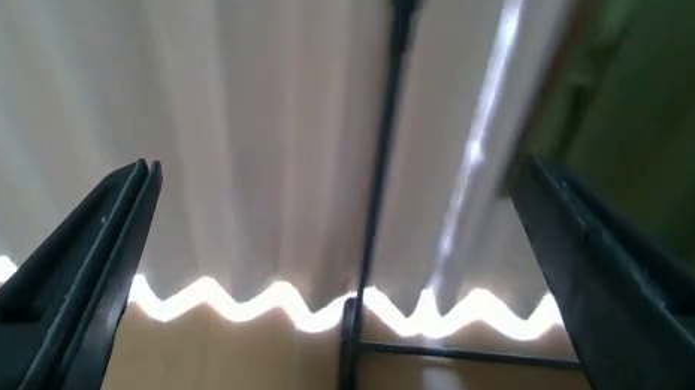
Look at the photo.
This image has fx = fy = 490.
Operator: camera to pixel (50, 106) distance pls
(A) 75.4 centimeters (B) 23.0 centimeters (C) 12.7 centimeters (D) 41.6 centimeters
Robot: A
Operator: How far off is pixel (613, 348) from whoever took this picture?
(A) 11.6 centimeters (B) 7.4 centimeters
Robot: A
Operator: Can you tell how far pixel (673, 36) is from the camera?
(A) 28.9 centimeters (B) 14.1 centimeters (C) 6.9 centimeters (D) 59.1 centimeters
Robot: D
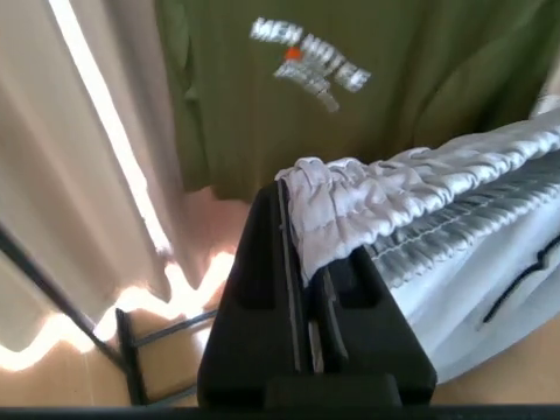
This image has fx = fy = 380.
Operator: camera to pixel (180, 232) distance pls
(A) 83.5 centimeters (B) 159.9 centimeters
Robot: A
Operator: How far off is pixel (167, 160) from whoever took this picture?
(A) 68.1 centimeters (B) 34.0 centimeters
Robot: A
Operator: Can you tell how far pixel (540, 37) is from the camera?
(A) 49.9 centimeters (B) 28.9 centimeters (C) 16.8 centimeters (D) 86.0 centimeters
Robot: B
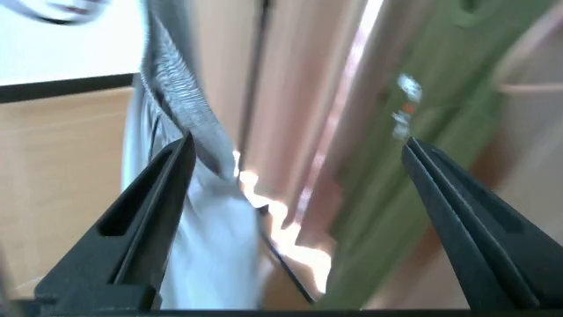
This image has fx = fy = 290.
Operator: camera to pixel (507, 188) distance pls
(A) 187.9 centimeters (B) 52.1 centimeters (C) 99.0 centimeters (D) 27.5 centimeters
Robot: B
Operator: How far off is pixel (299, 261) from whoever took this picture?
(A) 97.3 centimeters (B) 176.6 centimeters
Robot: A
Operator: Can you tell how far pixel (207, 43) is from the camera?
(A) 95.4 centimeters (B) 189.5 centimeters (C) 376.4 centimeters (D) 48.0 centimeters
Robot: A
